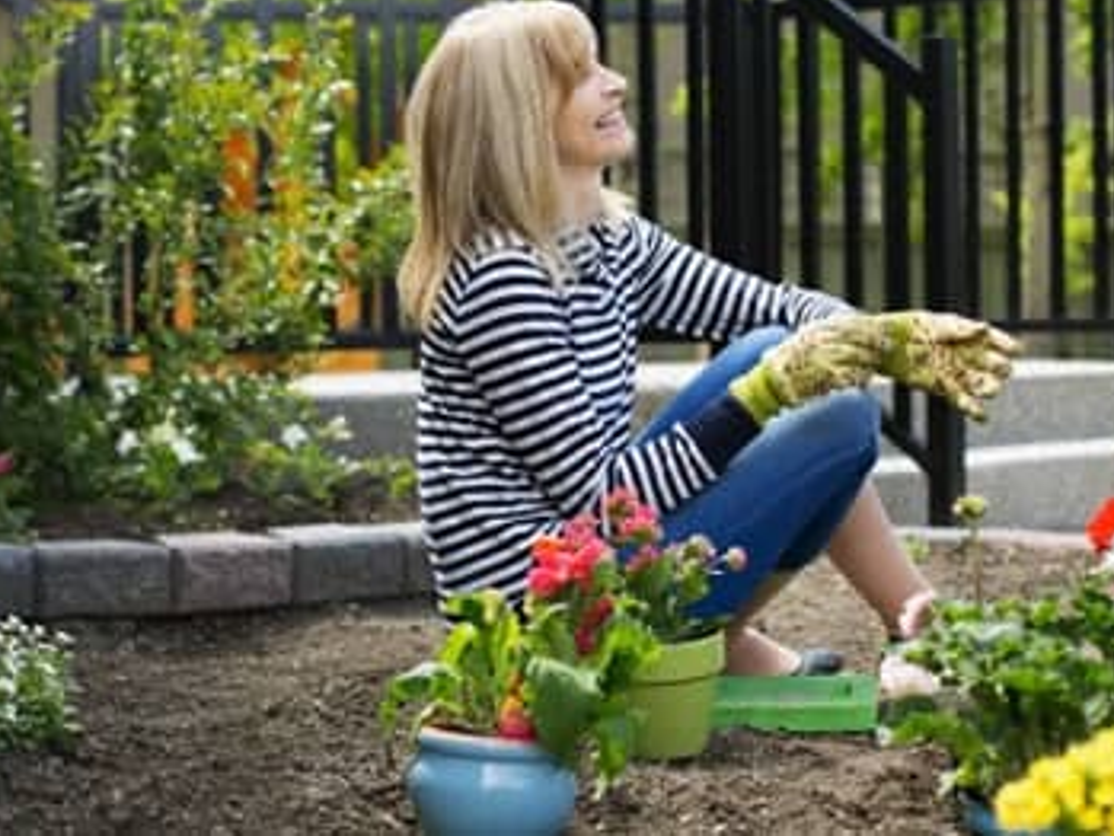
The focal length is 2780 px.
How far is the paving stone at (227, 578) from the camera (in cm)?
470.3
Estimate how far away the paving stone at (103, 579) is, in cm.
462.9
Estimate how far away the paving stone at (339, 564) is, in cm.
479.3
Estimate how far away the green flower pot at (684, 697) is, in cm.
320.5
